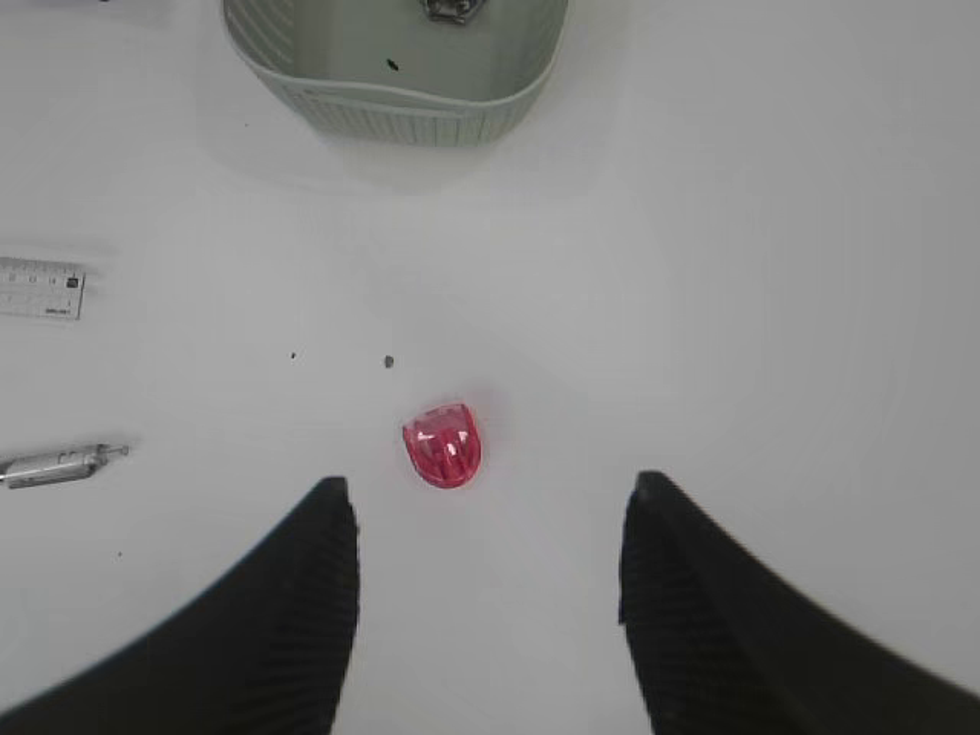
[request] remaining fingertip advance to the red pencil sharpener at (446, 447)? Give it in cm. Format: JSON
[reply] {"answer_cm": 22.4}
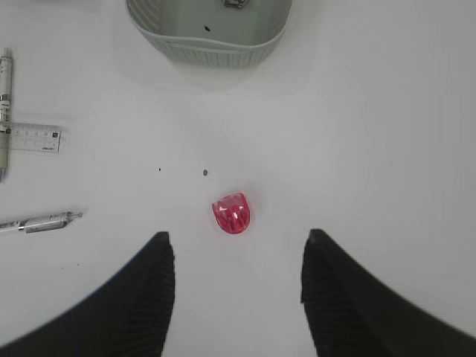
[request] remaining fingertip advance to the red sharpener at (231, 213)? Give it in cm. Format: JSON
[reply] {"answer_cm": 22.6}
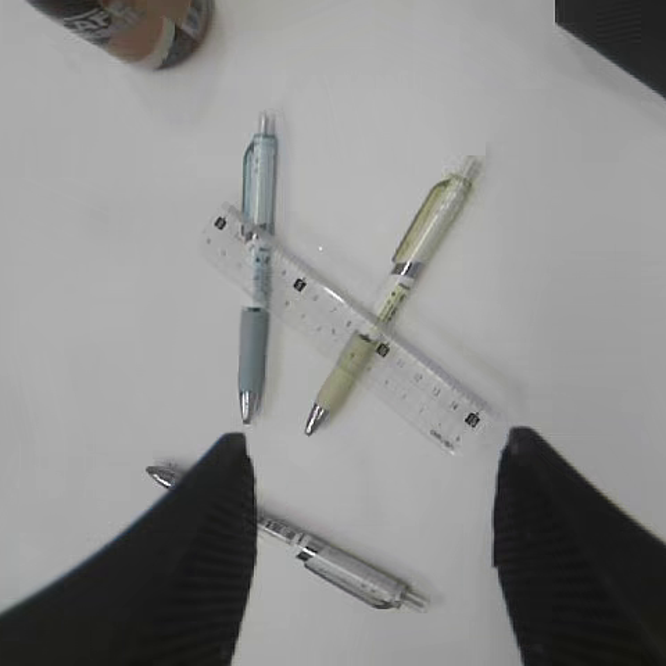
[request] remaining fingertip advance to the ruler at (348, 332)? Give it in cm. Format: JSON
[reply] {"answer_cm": 18.9}
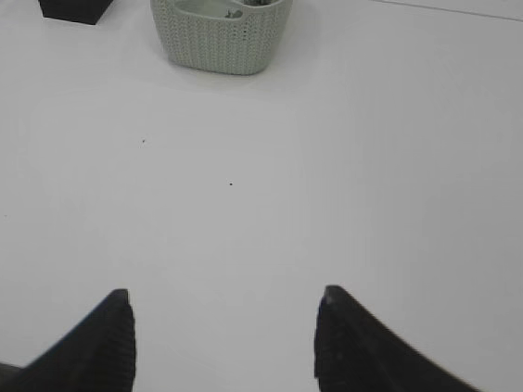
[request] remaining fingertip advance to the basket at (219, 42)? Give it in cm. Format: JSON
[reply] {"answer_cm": 40.9}
